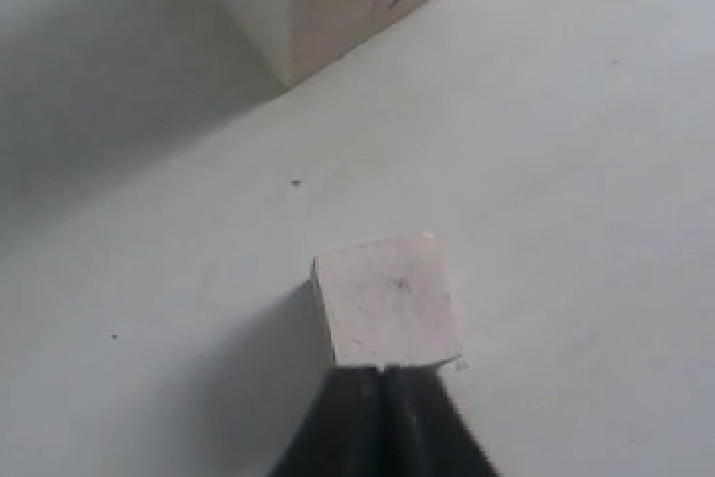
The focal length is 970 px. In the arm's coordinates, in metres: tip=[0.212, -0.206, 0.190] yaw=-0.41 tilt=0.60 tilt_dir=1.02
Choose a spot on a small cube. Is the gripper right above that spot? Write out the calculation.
Small cube: pixel (389, 302)
Where the gripper would land: (321, 425)
Error right in the picture ≈ 0.018 m
Error up in the picture ≈ 0.036 m
Picture right, in the arm's axes = (cos(yaw), sin(yaw)) = (cos(-0.41), sin(-0.41)) = (0.917, -0.399)
Picture up, in the arm's axes = (-sin(yaw), cos(yaw)) = (0.399, 0.917)
Move = error right × picture right + error up × picture up = 0.018 × (0.917, -0.399) + 0.036 × (0.399, 0.917) = (0.031, 0.026) m
New position = tip + move = (0.212, -0.206) + (0.031, 0.026) = (0.243, -0.180) m
Length of the move = √(0.031² + 0.026²) = 0.040 m
Lined up (within 0.02 m)? 0.040 ≥ 0.02, so no
